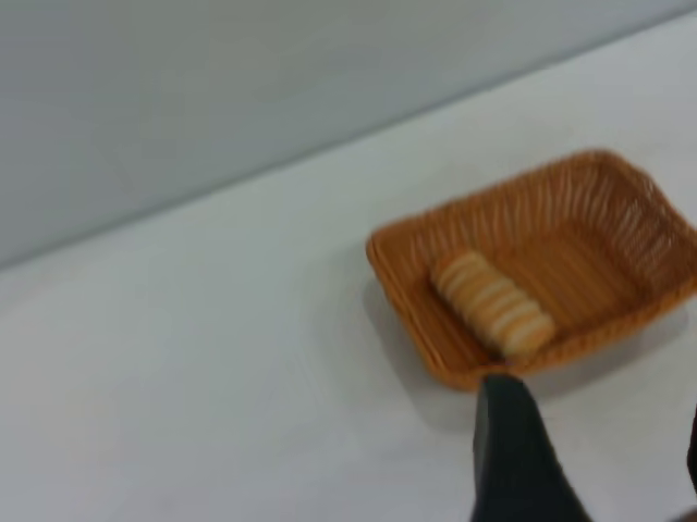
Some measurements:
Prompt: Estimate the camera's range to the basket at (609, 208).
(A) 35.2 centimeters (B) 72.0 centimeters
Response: B

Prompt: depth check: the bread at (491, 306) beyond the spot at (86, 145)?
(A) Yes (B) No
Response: B

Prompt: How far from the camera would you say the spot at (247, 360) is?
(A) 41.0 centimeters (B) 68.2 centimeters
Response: B

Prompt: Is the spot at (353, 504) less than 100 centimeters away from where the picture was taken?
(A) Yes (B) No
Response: A

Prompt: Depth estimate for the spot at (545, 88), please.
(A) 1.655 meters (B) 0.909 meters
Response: B

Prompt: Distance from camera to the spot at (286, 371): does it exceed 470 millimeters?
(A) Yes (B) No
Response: A

